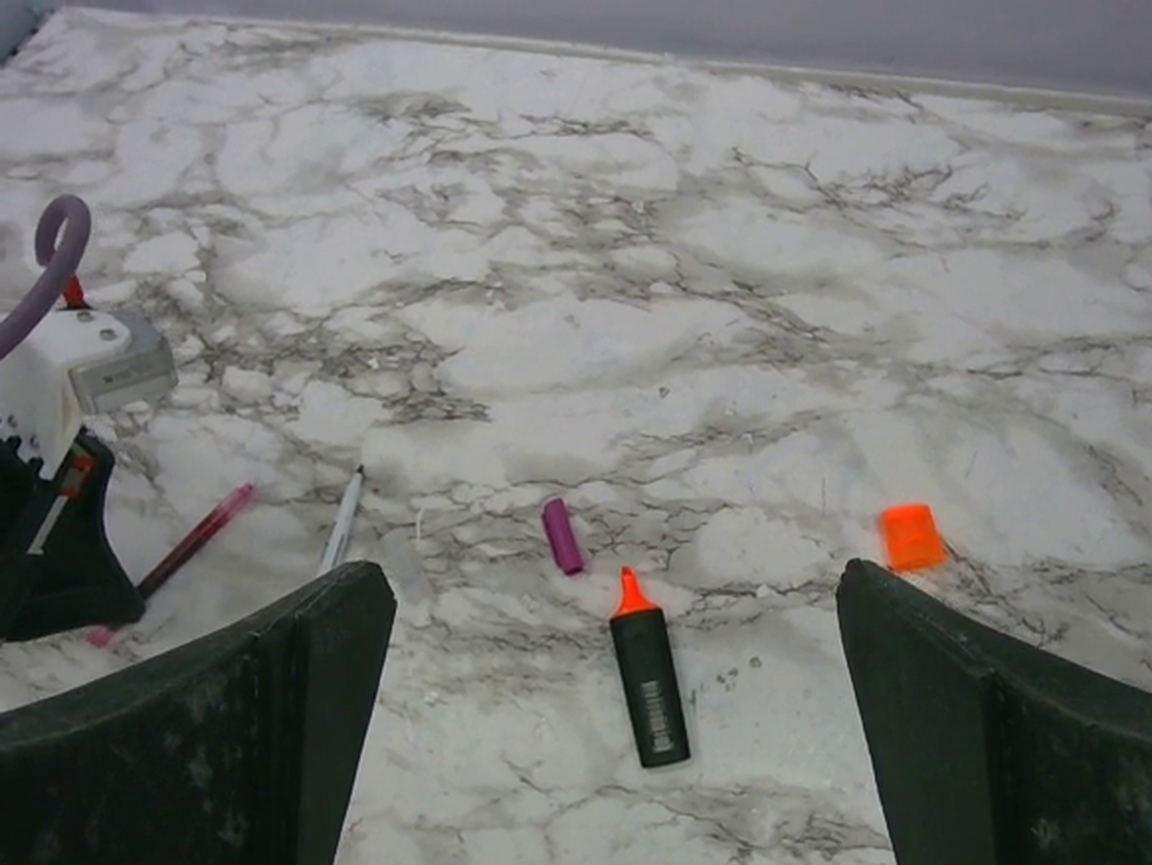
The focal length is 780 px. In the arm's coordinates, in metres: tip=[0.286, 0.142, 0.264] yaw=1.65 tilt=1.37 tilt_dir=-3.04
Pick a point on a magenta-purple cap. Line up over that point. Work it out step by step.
Magenta-purple cap: pixel (565, 549)
Where the gripper would land: (678, 773)
Error right in the picture ≈ -0.056 m
Error up in the picture ≈ 0.113 m
Picture right, in the arm's axes = (cos(yaw), sin(yaw)) = (cos(1.65), sin(1.65)) = (-0.079, 0.997)
Picture up, in the arm's axes = (-sin(yaw), cos(yaw)) = (-0.997, -0.079)
Move = error right × picture right + error up × picture up = -0.056 × (-0.079, 0.997) + 0.113 × (-0.997, -0.079) = (-0.108, -0.065) m
New position = tip + move = (0.286, 0.142) + (-0.108, -0.065) = (0.178, 0.077) m
Distance to move = √((-0.108)² + (-0.065)²) = 0.126 m
Lined up to begin with (within 0.02 m)? 0.126 ≥ 0.02, so no
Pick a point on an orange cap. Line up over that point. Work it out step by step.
Orange cap: pixel (913, 543)
Where the gripper would land: (678, 773)
Error right in the picture ≈ 0.124 m
Error up in the picture ≈ 0.107 m
Picture right, in the arm's axes = (cos(yaw), sin(yaw)) = (cos(1.65), sin(1.65)) = (-0.079, 0.997)
Picture up, in the arm's axes = (-sin(yaw), cos(yaw)) = (-0.997, -0.079)
Move = error right × picture right + error up × picture up = 0.124 × (-0.079, 0.997) + 0.107 × (-0.997, -0.079) = (-0.116, 0.115) m
New position = tip + move = (0.286, 0.142) + (-0.116, 0.115) = (0.170, 0.257) m
Distance to move = √((-0.116)² + 0.115²) = 0.163 m
Lined up to begin with (within 0.02 m)? 0.163 ≥ 0.02, so no
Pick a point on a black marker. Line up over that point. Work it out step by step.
Black marker: pixel (640, 632)
Where the gripper would land: (678, 773)
Error right in the picture ≈ -0.016 m
Error up in the picture ≈ 0.064 m
Picture right, in the arm's axes = (cos(yaw), sin(yaw)) = (cos(1.65), sin(1.65)) = (-0.079, 0.997)
Picture up, in the arm's axes = (-sin(yaw), cos(yaw)) = (-0.997, -0.079)
Move = error right × picture right + error up × picture up = -0.016 × (-0.079, 0.997) + 0.064 × (-0.997, -0.079) = (-0.063, -0.021) m
New position = tip + move = (0.286, 0.142) + (-0.063, -0.021) = (0.223, 0.121) m
Distance to move = √((-0.063)² + (-0.021)²) = 0.066 m
Lined up to begin with (within 0.02 m)? 0.066 ≥ 0.02, so no
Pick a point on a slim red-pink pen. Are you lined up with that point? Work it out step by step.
Slim red-pink pen: pixel (244, 493)
Where the gripper would land: (678, 773)
Error right in the picture ≈ -0.251 m
Error up in the picture ≈ 0.159 m
Picture right, in the arm's axes = (cos(yaw), sin(yaw)) = (cos(1.65), sin(1.65)) = (-0.079, 0.997)
Picture up, in the arm's axes = (-sin(yaw), cos(yaw)) = (-0.997, -0.079)
Move = error right × picture right + error up × picture up = -0.251 × (-0.079, 0.997) + 0.159 × (-0.997, -0.079) = (-0.139, -0.263) m
New position = tip + move = (0.286, 0.142) + (-0.139, -0.263) = (0.147, -0.121) m
Distance to move = √((-0.139)² + (-0.263)²) = 0.297 m
Lined up (within 0.02 m)? 0.297 ≥ 0.02, so no
